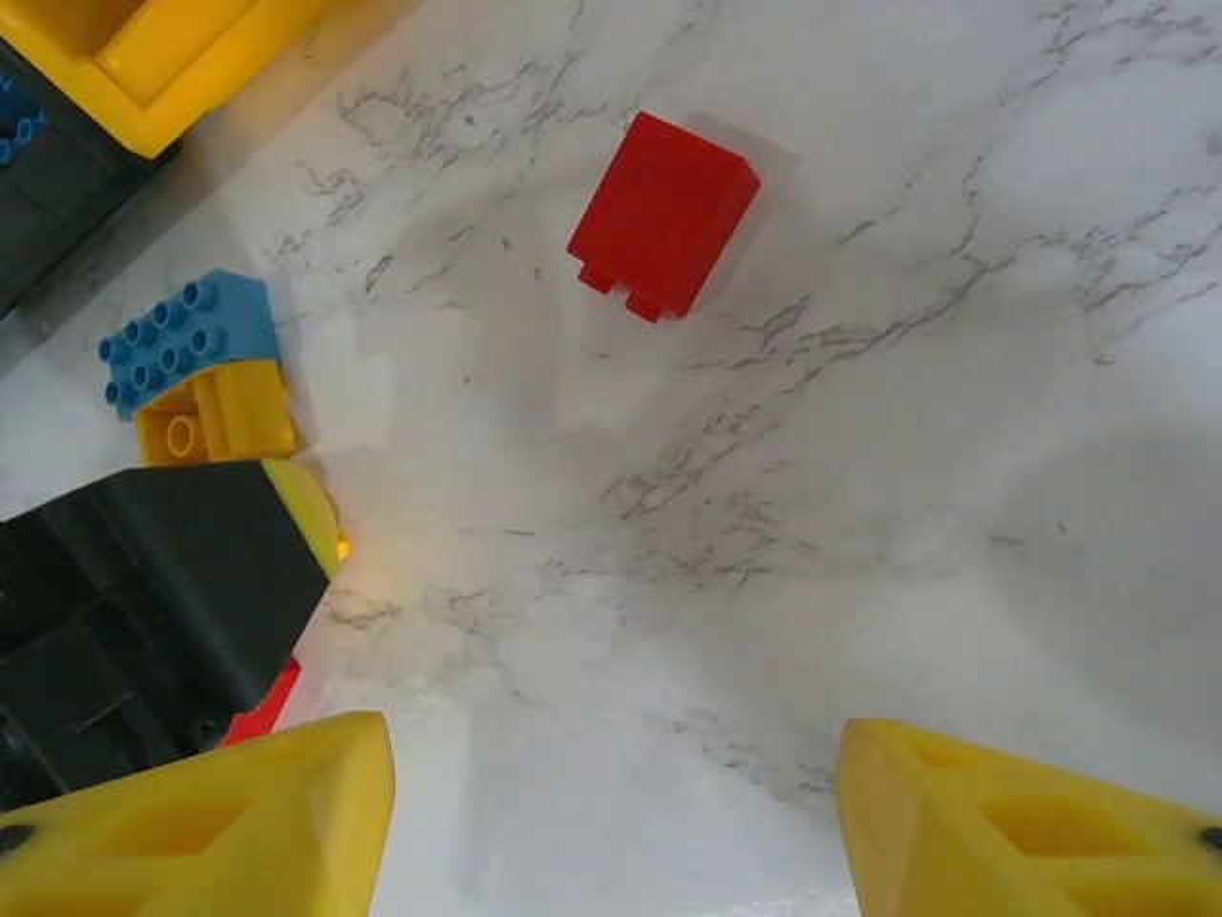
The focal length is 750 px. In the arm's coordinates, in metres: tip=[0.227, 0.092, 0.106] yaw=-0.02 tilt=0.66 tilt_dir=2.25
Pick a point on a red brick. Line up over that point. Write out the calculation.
Red brick: at (663, 214)
Spot straight below the gripper: (797, 640)
Offset right in the image ≈ -0.025 m
Offset up in the image ≈ 0.100 m
Image right, in the arm's axes = (cos(yaw), sin(yaw)) = (cos(-0.02), sin(-0.02)) = (1.000, -0.020)
Image up, in the arm's axes = (-sin(yaw), cos(yaw)) = (0.020, 1.000)
Move = offset right · image right + offset up · image up = -0.025 · (1.000, -0.020) + 0.100 · (0.020, 1.000) = (-0.023, 0.101) m
New position = tip + move = (0.227, 0.092) + (-0.023, 0.101) = (0.204, 0.193) m
Length of the move = √((-0.023)² + 0.101²) = 0.104 m
Lined up to begin with (within 0.02 m)? 0.104 ≥ 0.02, so no
